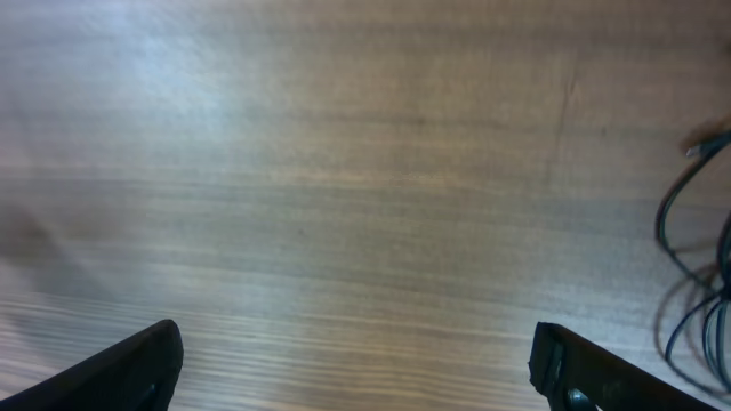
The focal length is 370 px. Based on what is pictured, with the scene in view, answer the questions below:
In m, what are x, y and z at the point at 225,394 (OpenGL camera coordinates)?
(-0.138, -0.192, -0.371)

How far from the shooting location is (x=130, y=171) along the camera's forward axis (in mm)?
317

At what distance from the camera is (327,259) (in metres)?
0.31

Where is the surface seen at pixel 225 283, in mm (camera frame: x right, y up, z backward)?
(-123, -72, -334)

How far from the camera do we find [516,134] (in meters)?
0.26

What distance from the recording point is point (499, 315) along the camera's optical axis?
0.30 metres

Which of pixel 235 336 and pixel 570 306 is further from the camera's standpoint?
pixel 235 336

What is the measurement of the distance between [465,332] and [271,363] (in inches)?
7.22

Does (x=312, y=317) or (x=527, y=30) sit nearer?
(x=527, y=30)

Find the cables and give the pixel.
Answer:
(661, 228)

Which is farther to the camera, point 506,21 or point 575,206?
point 575,206

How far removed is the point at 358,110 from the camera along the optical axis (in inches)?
10.83

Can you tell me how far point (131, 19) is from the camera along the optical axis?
28.1 centimetres

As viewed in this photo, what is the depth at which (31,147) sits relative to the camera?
0.32 metres

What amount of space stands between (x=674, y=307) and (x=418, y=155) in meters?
0.23

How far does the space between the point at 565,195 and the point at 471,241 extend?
0.08 meters

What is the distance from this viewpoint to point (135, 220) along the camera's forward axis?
32.9 cm

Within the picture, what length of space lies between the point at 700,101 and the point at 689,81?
15 millimetres
